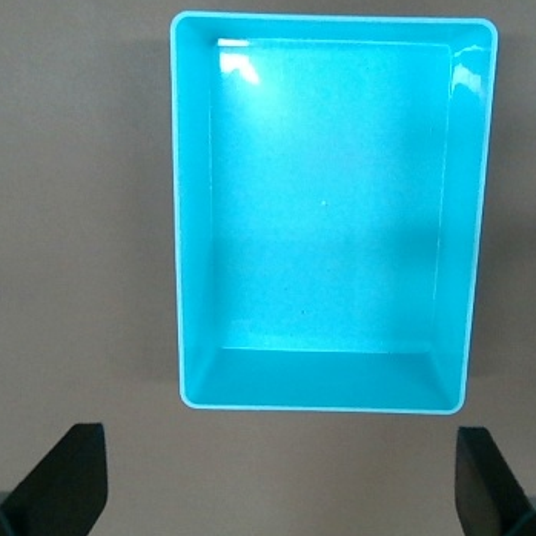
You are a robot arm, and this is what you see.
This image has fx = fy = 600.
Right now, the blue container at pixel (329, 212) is four hundred fourteen millimetres from the gripper tips.
